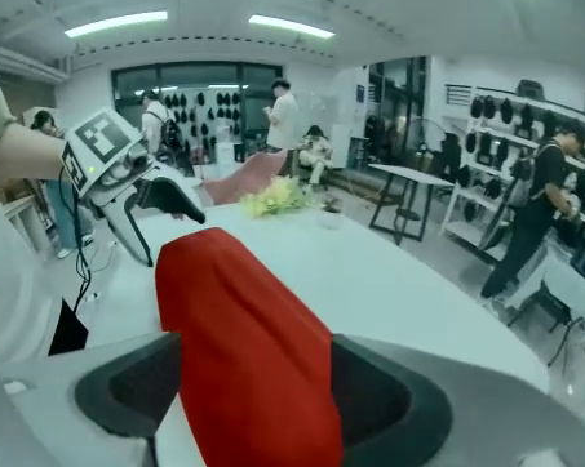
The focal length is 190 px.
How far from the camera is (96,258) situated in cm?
136.9

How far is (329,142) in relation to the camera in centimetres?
435.6

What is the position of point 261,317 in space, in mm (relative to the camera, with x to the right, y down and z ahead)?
(-34, 100, 216)

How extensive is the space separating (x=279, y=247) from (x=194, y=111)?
14.192 ft

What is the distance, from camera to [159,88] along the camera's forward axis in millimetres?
2777

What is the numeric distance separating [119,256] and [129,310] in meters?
0.185

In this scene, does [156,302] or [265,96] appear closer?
[156,302]

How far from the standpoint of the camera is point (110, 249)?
1517mm

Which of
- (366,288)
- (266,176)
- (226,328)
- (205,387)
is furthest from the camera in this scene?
(266,176)

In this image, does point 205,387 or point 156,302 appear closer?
point 205,387

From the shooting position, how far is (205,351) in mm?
173

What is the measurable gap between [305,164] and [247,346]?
149.84 inches

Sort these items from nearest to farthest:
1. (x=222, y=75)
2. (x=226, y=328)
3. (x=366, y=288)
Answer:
(x=226, y=328) < (x=366, y=288) < (x=222, y=75)

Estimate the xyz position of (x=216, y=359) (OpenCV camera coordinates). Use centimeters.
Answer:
(-7.3, 13.1, 16.8)

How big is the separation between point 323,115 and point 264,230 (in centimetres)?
443.0

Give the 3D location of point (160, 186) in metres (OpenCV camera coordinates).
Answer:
(-0.185, -0.070, 0.234)

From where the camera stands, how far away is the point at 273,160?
1600 mm

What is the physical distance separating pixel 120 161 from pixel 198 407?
0.935 ft

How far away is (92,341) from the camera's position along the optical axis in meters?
0.150

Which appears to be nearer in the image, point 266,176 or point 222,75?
point 266,176

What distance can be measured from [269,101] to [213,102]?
1.274 m

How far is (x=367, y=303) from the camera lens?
295mm

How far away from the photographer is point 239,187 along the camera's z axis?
1620mm
